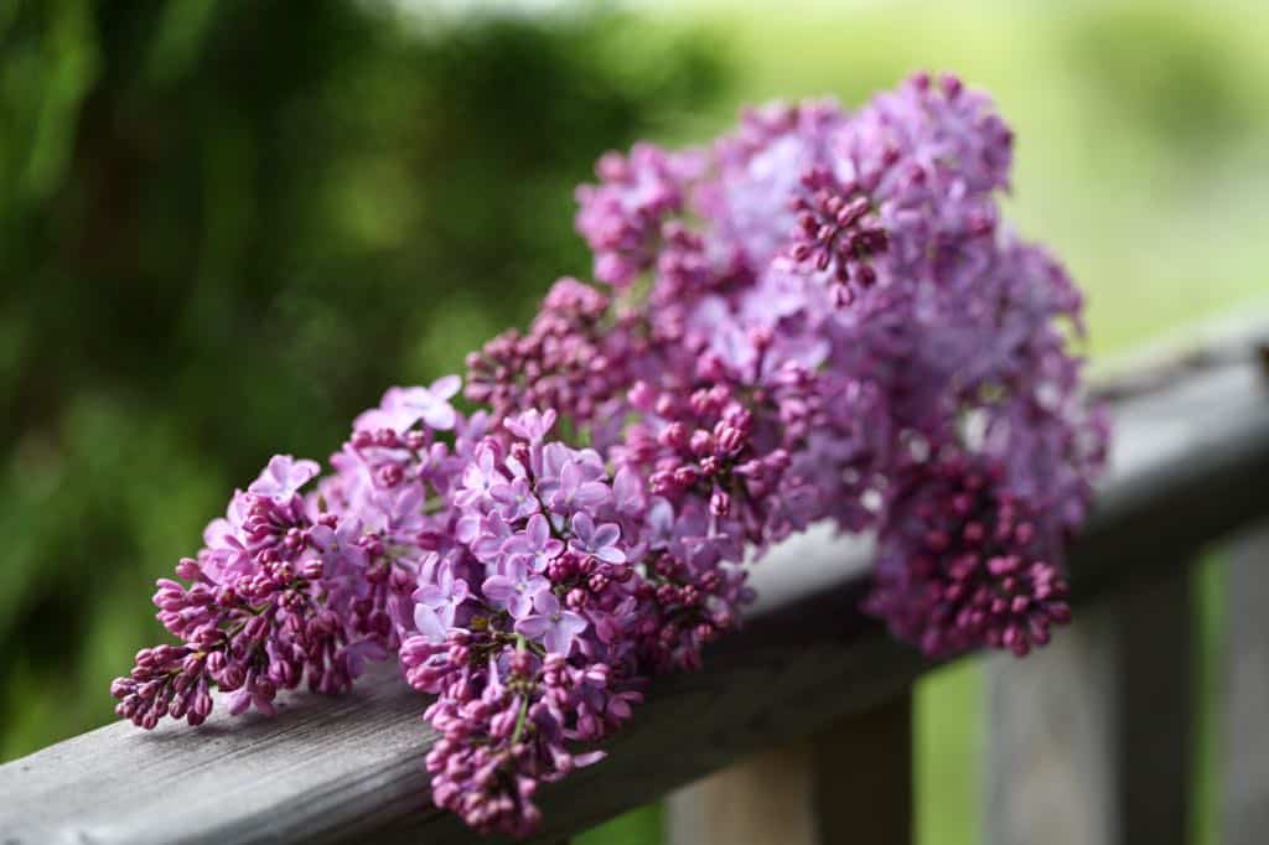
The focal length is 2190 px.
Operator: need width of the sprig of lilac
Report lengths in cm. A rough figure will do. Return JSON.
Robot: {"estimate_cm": 12}
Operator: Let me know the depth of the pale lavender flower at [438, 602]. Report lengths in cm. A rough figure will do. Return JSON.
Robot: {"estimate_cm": 40}
